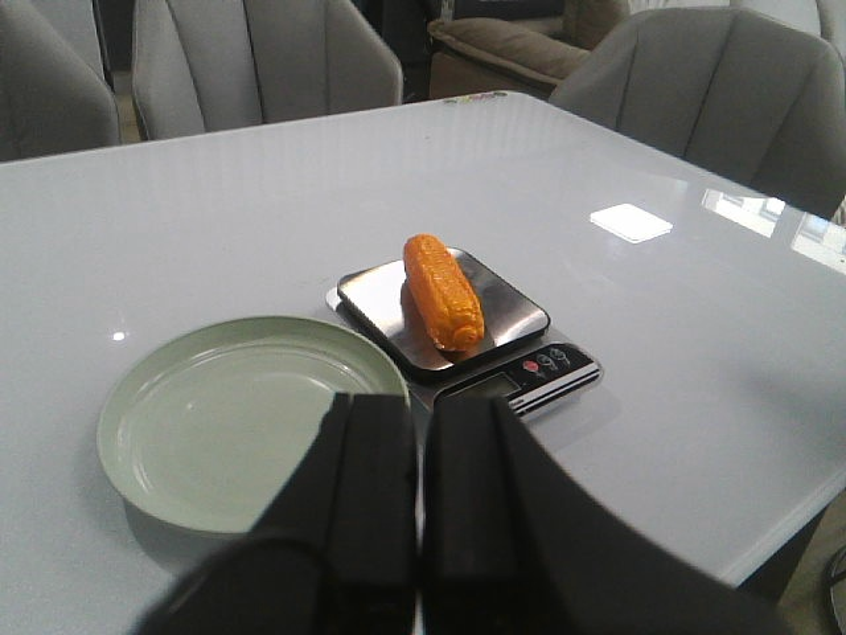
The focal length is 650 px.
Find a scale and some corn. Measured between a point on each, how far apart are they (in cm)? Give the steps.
Scale: at (524, 363), depth ~ 49.9 cm
Corn: at (447, 303), depth ~ 46.8 cm
Difference across the image ~ 7.6 cm
Depth difference = 49.9 - 46.8 = 3.1 cm
Total distance = sqrt(difference across the image**2 + depth difference**2) = sqrt(7.6**2 + 3.1**2) = 8.2 cm
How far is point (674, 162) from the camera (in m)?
0.967
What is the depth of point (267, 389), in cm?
47.8
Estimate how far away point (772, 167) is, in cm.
107.7
